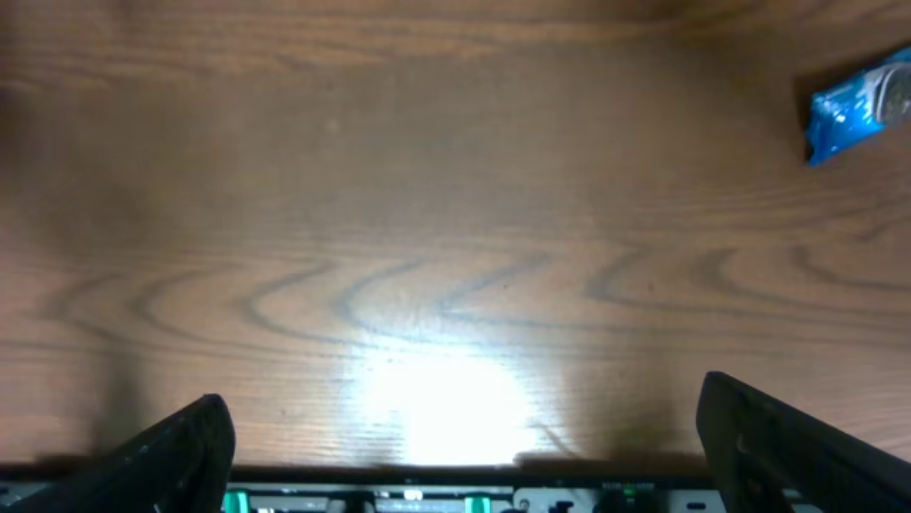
**Question:** wrist camera vertical offset from the tool axis to the blue snack packet
(Unit: metres) No need to be exact. Just the number. Positive means up.
**Answer:** 0.03

**Question:** In this picture, how far from the camera is the blue snack packet, in metres? No need to be exact. Just the number.
**Answer:** 0.34

**Question:** how far sideways is the blue snack packet from the tool tip
(Unit: metres) No need to be exact. Just the number. Positive means right.
**Answer:** 0.31

